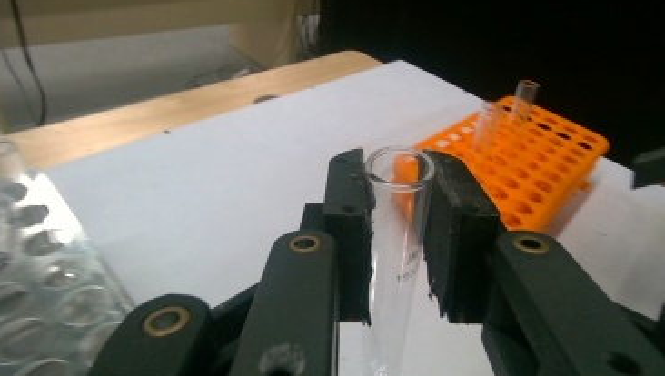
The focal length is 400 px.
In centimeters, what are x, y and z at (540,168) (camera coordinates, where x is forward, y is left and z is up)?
(35.0, -19.0, 1.8)

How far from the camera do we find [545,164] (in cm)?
35.6

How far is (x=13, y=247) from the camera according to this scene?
0.630 feet

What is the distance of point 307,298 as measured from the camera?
0.060 metres

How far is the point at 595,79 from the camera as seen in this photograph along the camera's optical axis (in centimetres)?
92.8

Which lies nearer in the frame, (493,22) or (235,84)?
(235,84)

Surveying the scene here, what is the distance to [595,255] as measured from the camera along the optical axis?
13.50 inches

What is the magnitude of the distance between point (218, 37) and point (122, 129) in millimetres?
2164

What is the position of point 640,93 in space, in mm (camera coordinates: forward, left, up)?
(863, -711, 218)

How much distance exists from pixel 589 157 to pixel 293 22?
1690 millimetres

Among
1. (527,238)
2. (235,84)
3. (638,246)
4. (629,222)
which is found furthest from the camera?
(235,84)

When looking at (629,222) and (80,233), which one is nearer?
(80,233)

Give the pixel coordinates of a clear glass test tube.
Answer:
(395, 251)

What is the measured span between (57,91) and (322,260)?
6.786ft

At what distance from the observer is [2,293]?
0.174 m

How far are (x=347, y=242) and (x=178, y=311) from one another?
34 millimetres

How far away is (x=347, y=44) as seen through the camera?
4.888ft

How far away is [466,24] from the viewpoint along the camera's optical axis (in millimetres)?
1163
